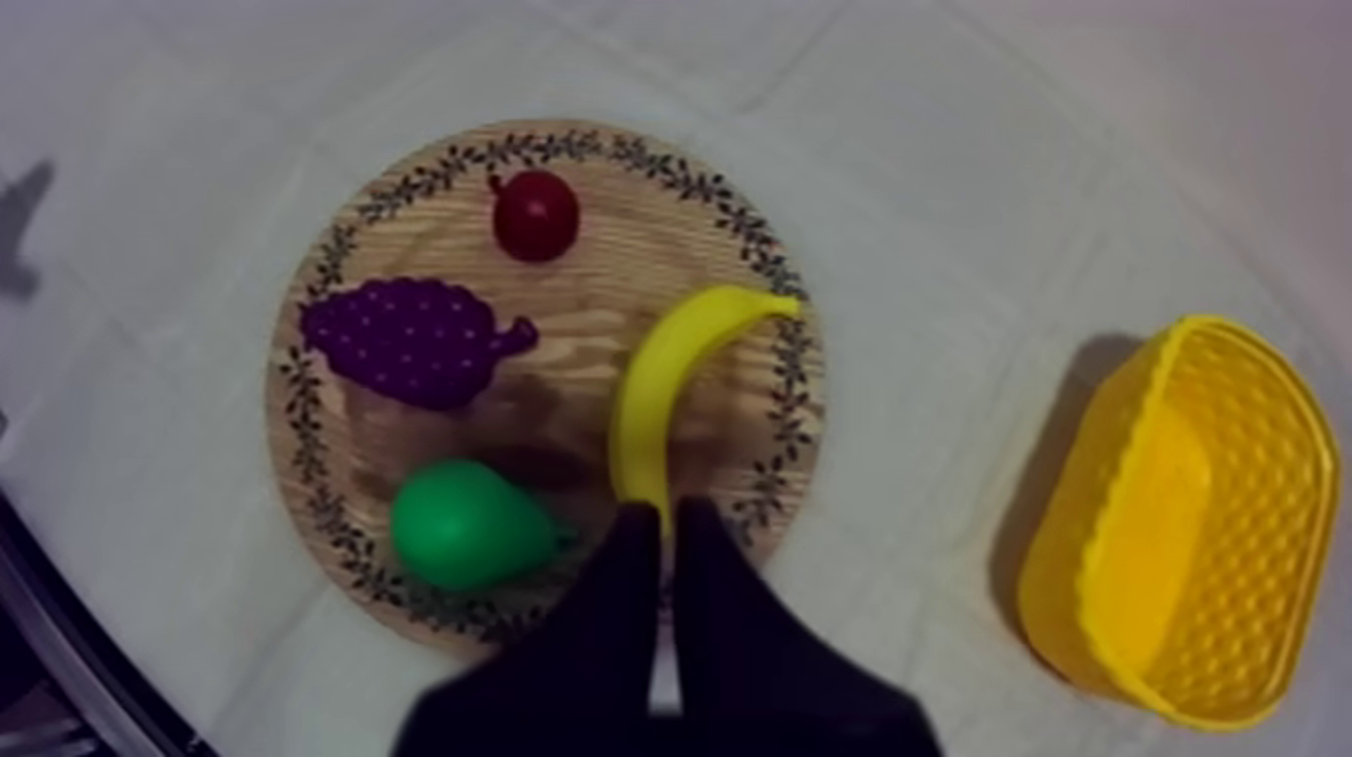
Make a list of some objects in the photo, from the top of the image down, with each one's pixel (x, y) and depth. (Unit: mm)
1. red toy cherry: [536, 214]; 390 mm
2. round wooden board: [660, 226]; 432 mm
3. yellow toy banana: [707, 321]; 392 mm
4. purple toy grapes: [433, 345]; 358 mm
5. green toy pear: [457, 526]; 332 mm
6. yellow plastic basket: [1173, 564]; 436 mm

